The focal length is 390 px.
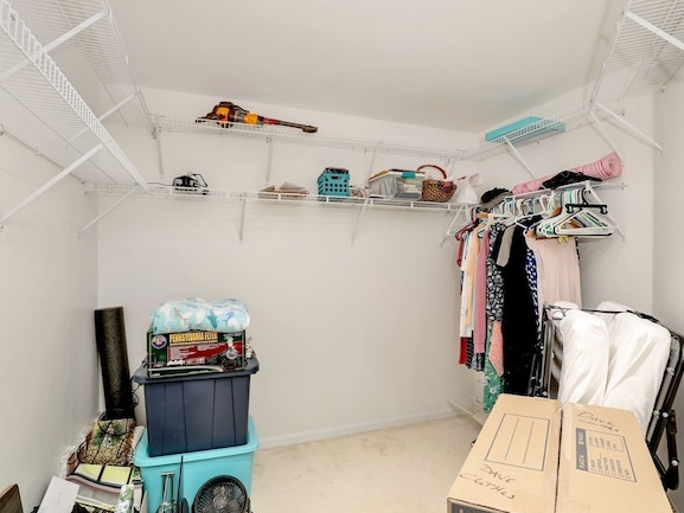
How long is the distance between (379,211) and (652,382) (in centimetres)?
197

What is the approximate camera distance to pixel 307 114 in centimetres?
279

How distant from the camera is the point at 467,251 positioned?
2.58 m

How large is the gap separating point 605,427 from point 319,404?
2039mm

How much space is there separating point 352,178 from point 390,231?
1.65 feet

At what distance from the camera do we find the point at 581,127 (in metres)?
2.40

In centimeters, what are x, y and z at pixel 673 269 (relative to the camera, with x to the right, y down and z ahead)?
(150, 6, 175)

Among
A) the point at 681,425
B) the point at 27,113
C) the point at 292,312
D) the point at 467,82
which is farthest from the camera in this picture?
the point at 292,312

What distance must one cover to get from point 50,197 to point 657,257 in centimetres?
288

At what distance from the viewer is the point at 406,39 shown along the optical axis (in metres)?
1.90

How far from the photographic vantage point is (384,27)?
1.81 m

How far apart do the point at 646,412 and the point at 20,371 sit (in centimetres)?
234

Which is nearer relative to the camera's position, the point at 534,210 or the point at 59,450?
the point at 59,450

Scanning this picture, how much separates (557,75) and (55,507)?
3.28 meters

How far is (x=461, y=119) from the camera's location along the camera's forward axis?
2.95 meters

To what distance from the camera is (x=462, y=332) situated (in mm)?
2522

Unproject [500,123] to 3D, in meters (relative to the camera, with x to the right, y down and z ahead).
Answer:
(1.22, -1.02, 3.00)

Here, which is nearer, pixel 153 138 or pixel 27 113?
pixel 27 113

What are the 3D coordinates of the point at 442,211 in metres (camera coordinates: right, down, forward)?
(0.82, -0.36, 3.14)

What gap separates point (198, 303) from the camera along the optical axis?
203 centimetres

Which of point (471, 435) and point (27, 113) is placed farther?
point (471, 435)

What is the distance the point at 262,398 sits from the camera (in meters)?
2.74

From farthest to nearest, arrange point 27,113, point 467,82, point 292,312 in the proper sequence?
point 292,312, point 467,82, point 27,113
